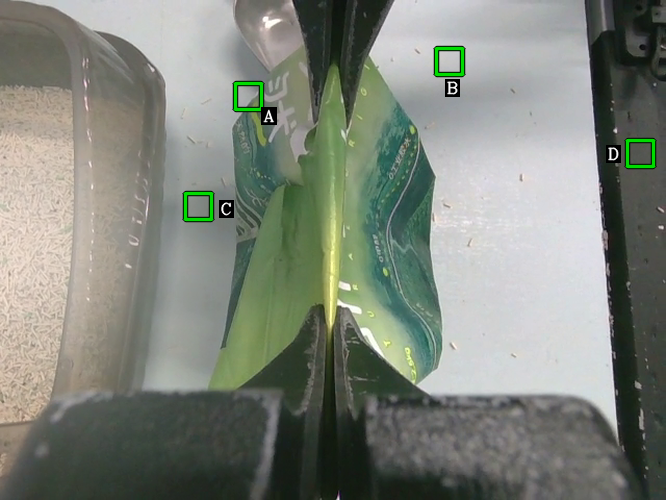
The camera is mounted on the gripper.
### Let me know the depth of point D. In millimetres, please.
342 millimeters

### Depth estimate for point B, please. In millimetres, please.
365 millimeters

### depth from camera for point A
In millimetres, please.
361 millimeters

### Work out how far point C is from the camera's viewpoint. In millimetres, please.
341 millimeters

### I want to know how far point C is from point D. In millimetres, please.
382 millimeters

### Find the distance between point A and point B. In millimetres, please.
185 millimeters

